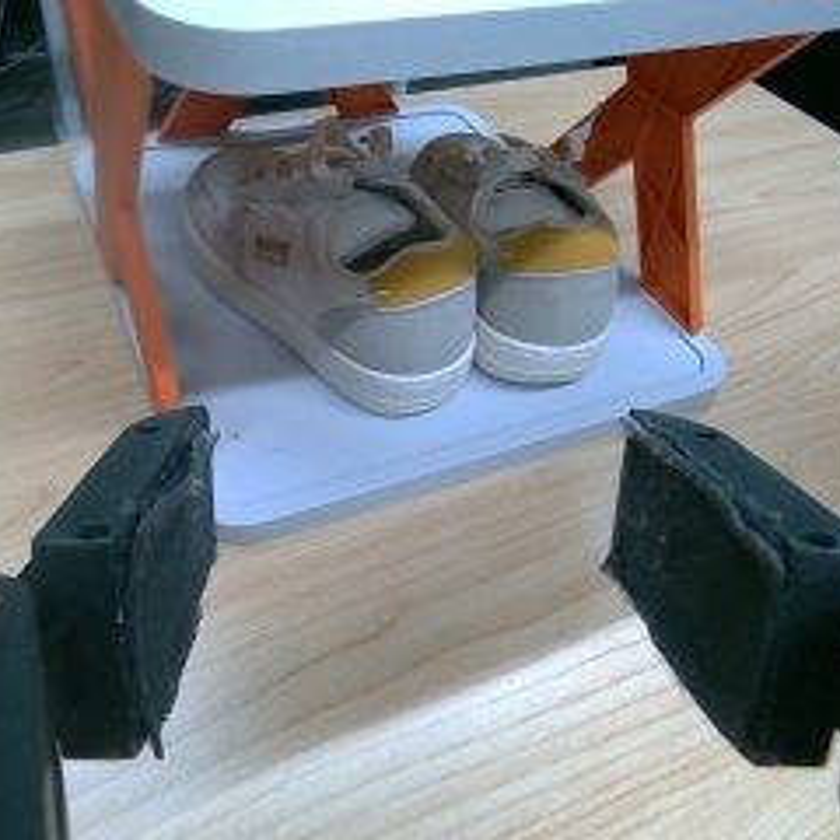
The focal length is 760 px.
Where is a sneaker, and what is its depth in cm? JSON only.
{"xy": [330, 253], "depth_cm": 27.3}
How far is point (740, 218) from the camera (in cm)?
43.6
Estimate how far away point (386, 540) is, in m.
0.273
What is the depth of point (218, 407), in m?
0.296
